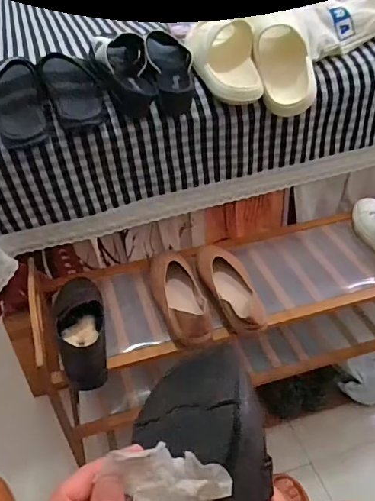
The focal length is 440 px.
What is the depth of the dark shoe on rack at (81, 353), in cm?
74.6
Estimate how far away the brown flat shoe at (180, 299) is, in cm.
78.7
